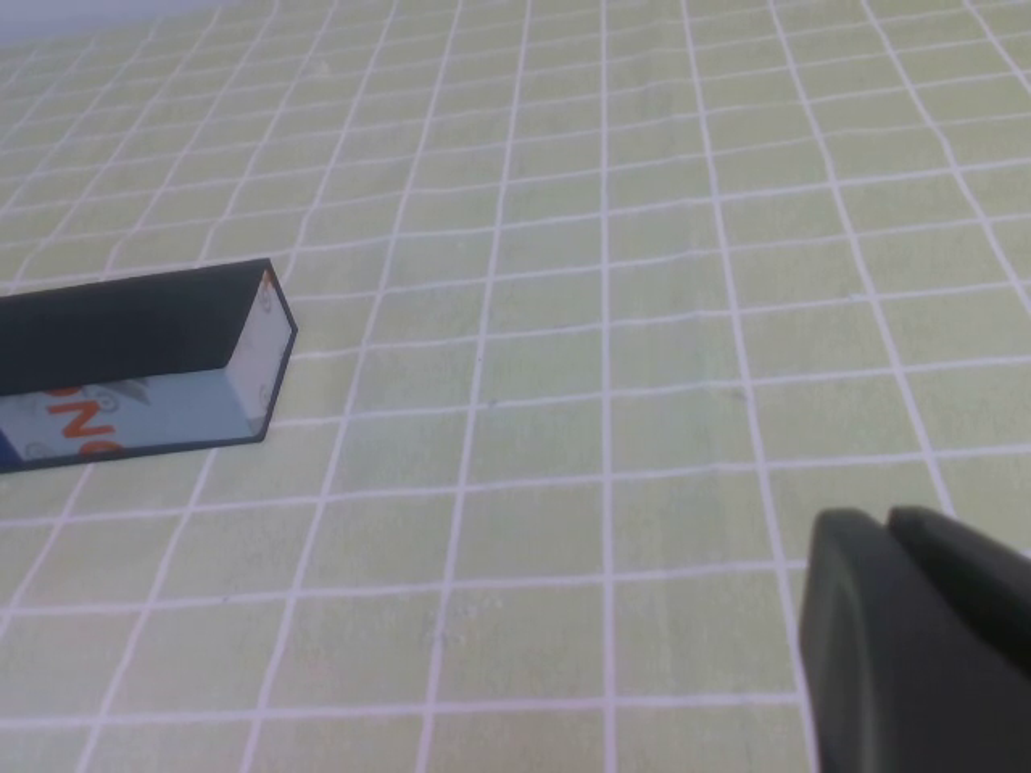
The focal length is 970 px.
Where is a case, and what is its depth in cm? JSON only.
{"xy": [137, 363], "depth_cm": 34.5}
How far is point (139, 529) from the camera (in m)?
0.35
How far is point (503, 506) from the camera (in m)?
0.33
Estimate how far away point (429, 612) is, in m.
0.30
